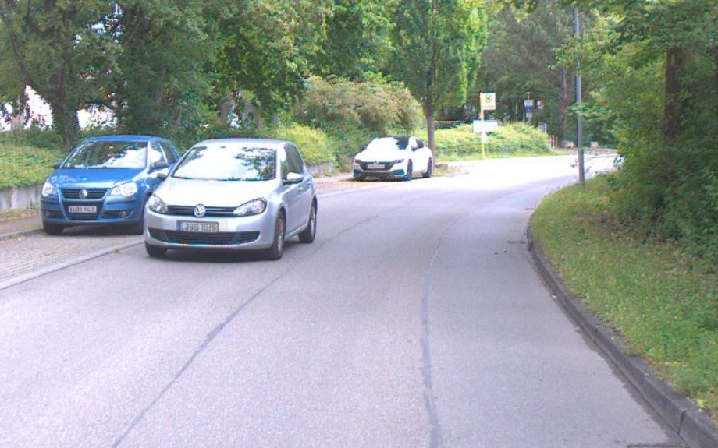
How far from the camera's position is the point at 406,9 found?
46491 mm

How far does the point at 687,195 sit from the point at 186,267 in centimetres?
621

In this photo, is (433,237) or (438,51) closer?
(433,237)

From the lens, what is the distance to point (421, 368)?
866 centimetres

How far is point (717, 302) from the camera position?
10085 mm

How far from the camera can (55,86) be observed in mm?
28125

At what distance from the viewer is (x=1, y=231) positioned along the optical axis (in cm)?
1893

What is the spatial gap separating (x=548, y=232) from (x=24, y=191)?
10.1 metres

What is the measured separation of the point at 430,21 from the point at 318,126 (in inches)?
239

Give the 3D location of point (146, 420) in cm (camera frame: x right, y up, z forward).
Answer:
(-119, -105, 712)

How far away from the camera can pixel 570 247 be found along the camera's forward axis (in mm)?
16314

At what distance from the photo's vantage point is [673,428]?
7.08 meters

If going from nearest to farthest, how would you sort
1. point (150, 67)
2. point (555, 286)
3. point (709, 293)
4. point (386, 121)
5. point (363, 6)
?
1. point (709, 293)
2. point (555, 286)
3. point (150, 67)
4. point (363, 6)
5. point (386, 121)

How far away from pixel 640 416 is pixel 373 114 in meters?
43.4

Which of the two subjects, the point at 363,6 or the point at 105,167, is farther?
the point at 363,6

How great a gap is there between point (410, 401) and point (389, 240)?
38.2ft

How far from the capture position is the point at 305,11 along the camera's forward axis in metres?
28.3

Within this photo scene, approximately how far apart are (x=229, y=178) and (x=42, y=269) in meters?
3.37

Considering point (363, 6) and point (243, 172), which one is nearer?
point (243, 172)

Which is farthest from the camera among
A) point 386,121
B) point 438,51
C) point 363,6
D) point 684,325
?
point 386,121

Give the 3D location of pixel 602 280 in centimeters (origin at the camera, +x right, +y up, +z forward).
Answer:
(235, -51, 1228)

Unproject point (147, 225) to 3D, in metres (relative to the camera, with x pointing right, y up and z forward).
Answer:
(-3.23, -0.02, 19.22)

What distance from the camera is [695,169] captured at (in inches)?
675
